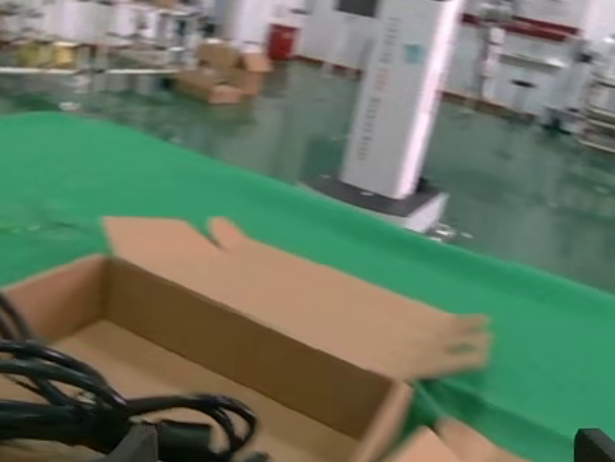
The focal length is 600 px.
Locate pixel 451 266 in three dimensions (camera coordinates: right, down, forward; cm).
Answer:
(16.7, 4.1, 68.8)

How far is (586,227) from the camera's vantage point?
11.736 ft

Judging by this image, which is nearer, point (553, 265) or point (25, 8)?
point (553, 265)

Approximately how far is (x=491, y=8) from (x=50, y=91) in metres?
3.240

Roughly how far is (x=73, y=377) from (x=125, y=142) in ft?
2.120

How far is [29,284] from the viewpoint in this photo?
392 mm

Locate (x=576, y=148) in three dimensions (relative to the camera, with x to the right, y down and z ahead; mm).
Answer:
(2609, -804, 5660)

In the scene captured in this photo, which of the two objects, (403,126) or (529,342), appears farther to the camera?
(403,126)

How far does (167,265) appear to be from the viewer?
0.477 metres

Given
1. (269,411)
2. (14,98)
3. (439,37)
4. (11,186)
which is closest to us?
(269,411)

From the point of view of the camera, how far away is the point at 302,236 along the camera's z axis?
69.9 centimetres

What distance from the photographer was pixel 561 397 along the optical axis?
1.571 ft

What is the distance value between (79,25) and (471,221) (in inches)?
138.77

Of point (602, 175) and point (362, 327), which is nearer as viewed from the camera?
point (362, 327)

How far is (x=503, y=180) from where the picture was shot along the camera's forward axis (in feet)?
13.763

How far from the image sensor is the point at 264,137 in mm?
4193

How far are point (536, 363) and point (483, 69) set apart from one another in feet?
7.829

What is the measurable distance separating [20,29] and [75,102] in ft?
2.293

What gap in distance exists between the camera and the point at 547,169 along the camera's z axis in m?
4.703

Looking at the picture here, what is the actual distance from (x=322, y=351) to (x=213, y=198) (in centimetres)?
40.8

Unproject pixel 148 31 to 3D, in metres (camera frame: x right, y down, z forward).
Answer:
(-1.448, -1.817, 5.329)

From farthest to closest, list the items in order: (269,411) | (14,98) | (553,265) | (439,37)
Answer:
(14,98)
(553,265)
(439,37)
(269,411)

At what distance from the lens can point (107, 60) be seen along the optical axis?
4901 mm
